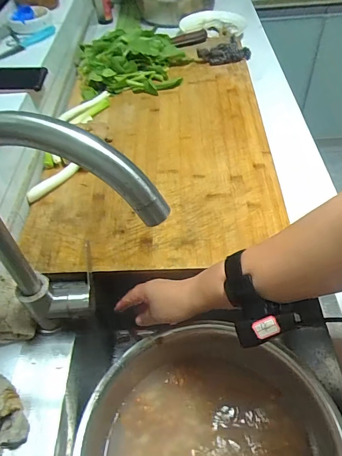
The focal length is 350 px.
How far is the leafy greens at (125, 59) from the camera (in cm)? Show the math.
Endpoints: (77, 65), (186, 59)
Actual span ~ 27.1 cm
Span in the image = sqrt((186 - 77)**2 + (65 - 59)**2) = 109 px
Depth = focal length * actual span / span in the image = 350 * 27.1 / 109 = 87.0 cm
